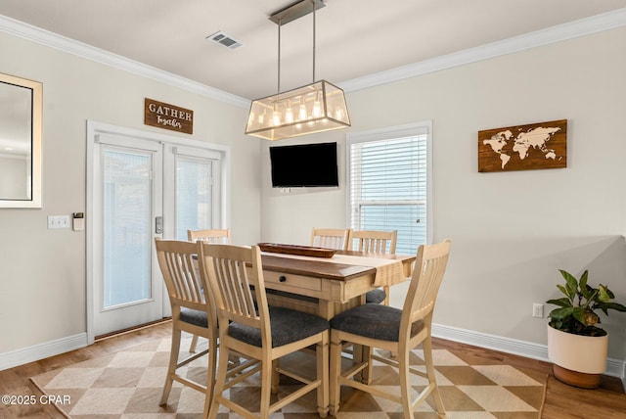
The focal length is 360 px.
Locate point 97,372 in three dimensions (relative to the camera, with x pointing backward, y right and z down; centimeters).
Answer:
(-265, -158, 119)

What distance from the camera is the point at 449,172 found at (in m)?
3.40

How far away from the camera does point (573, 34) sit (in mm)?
2793

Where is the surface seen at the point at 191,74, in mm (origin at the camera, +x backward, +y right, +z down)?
(-3803, -1279, -1413)

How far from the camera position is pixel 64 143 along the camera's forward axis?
3.04 m

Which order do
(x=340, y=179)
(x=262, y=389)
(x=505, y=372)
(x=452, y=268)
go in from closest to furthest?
(x=262, y=389), (x=505, y=372), (x=452, y=268), (x=340, y=179)

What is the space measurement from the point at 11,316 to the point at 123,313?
3.06ft

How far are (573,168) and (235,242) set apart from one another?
357 centimetres

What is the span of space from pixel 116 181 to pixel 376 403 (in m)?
3.00

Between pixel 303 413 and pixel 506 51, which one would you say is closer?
pixel 303 413

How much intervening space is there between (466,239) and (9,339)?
382cm

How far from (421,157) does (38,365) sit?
146 inches

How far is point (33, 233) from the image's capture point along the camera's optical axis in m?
2.88

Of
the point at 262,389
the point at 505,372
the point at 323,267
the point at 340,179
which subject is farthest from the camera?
the point at 340,179

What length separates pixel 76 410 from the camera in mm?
2164

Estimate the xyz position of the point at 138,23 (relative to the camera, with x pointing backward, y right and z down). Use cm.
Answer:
(-277, -134, -142)

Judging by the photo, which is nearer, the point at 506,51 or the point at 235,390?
the point at 235,390

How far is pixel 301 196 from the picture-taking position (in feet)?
14.7

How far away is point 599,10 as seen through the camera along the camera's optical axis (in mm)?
2602

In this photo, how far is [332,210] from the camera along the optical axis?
4.20 meters

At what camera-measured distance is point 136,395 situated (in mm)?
2344

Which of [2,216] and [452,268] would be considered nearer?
[2,216]

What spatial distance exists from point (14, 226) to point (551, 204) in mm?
4198
